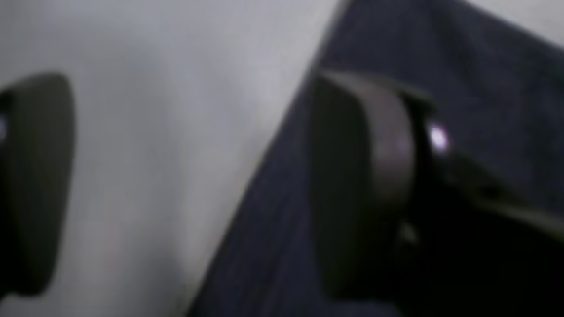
Query: quick q: the point at x=313, y=294 under 10 inches from the cam?
a) Yes
b) No
Result: a
Query: Is the point at x=280, y=303 nearer the camera than the point at x=215, y=19 is?
a) Yes
b) No
Result: a
Query: At what distance from the camera does the point at x=240, y=169 appear?
a) 8.4 inches
b) 32.1 inches
c) 4.3 inches
d) 16.4 inches
Result: a
Query: How much distance separates the camera from the point at x=393, y=58?
a) 9.4 inches
b) 14.2 inches
c) 21.6 inches
d) 6.2 inches
Result: a
Query: I need to know if the point at x=201, y=190 is closer than 4.1 inches to the camera.
a) No
b) Yes
Result: a
Query: How far from the camera would you say the point at x=557, y=134 is?
a) 16.4 inches
b) 9.2 inches
c) 5.2 inches
Result: b
